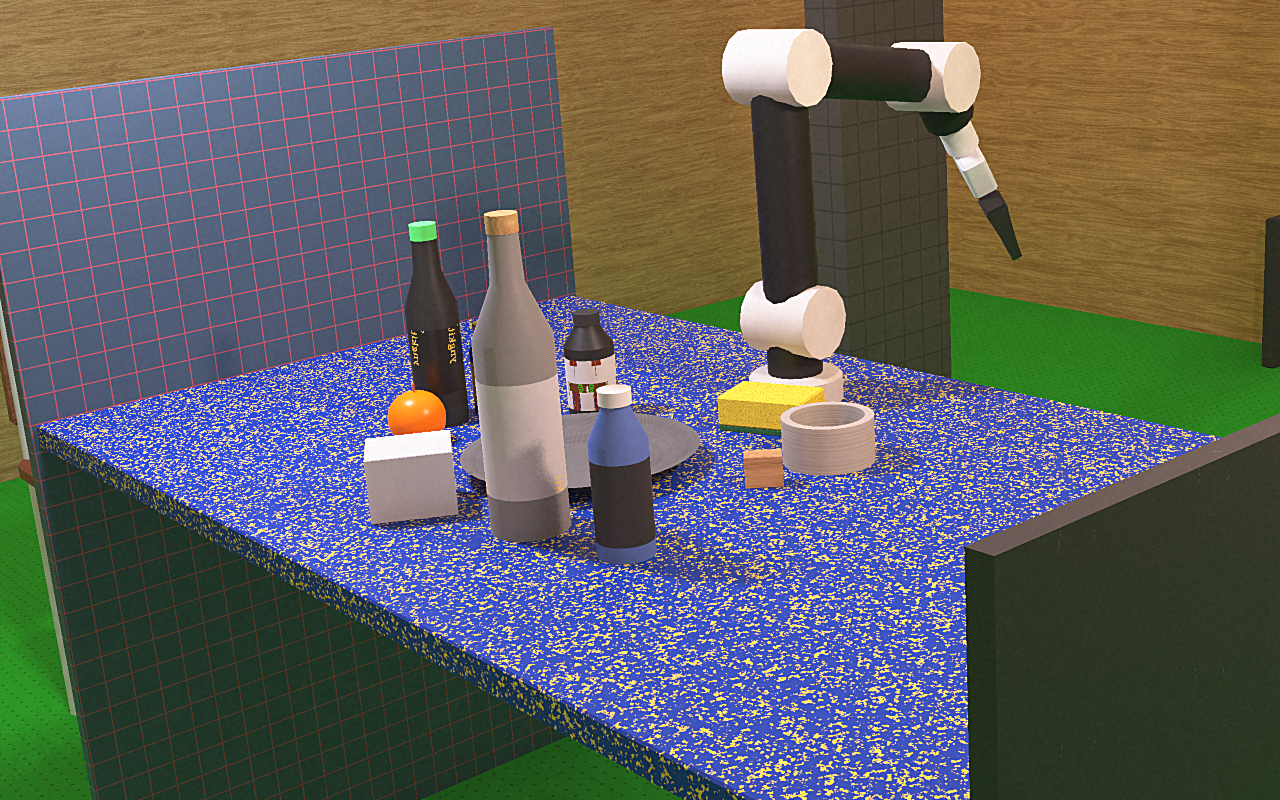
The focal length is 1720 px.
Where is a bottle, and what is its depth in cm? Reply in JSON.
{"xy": [621, 480], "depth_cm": 149.4}
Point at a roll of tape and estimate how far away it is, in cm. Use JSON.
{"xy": [825, 443], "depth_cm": 169.4}
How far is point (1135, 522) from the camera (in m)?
0.95
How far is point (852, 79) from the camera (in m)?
1.89
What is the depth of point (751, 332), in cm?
192.4
